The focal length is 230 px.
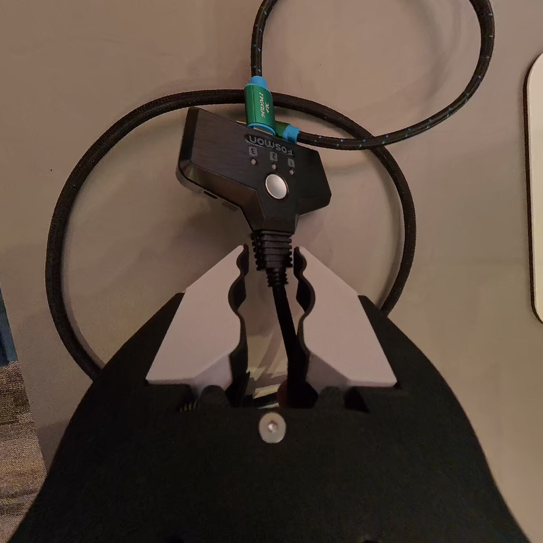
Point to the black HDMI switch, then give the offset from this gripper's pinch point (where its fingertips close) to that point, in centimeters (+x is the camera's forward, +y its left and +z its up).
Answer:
(249, 170), offset (-3.1, 1.2, 3.9)

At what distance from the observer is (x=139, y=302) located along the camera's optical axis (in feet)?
0.56

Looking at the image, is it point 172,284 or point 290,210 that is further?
point 172,284

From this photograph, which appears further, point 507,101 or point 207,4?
point 507,101

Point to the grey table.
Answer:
(117, 58)

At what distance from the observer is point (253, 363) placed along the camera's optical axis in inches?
7.23

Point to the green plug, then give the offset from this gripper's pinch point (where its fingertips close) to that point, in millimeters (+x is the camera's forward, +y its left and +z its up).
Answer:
(260, 110), offset (-16, 7, 82)

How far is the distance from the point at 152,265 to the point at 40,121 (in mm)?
120

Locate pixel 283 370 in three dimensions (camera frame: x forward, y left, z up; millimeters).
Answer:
(186, -10, -81)

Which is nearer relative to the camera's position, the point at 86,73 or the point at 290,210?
the point at 290,210

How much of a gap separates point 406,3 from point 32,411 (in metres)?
0.41

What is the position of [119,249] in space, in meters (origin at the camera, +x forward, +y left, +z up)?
(0.167, 0.112, 0.016)

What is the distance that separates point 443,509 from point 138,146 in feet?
0.71

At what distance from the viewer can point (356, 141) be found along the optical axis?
0.494ft

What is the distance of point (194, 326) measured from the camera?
0.257 feet

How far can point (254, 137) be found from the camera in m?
0.13

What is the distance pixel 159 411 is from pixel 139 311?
0.14 meters

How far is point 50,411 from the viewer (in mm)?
175

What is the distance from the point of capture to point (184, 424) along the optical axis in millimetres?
50

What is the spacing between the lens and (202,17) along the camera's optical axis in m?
0.16
